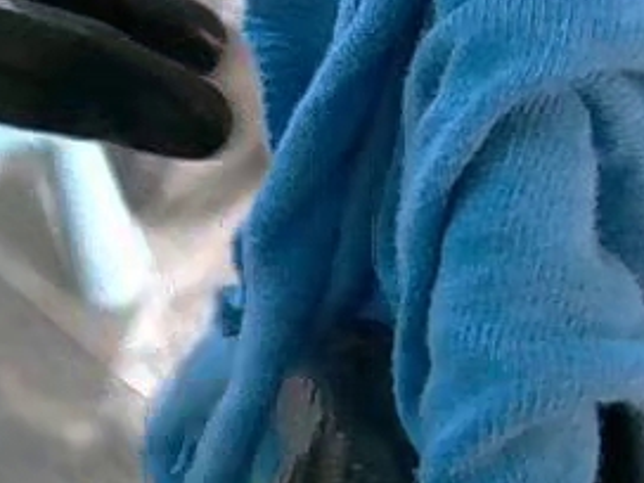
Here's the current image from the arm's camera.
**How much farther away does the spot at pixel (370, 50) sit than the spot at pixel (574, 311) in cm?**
Estimated 2.1 centimetres.

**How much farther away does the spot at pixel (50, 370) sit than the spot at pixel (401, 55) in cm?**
Estimated 89.7 centimetres.

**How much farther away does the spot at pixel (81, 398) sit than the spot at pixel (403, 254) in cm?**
Estimated 89.3 centimetres.

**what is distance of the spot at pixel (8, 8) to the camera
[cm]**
Approximately 21.4 centimetres.

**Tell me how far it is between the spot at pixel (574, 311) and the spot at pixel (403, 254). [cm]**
Estimated: 1.4 centimetres.

